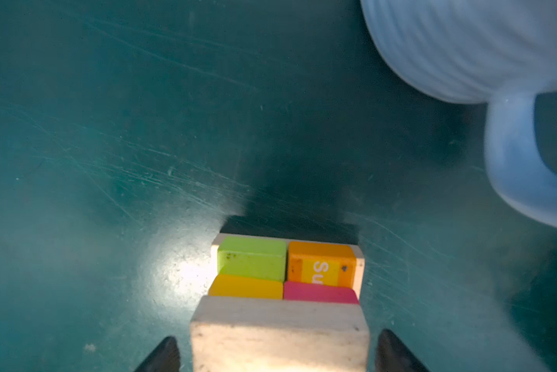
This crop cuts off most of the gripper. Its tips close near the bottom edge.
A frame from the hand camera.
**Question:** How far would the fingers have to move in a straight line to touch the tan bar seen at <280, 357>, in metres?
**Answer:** 0.009 metres.

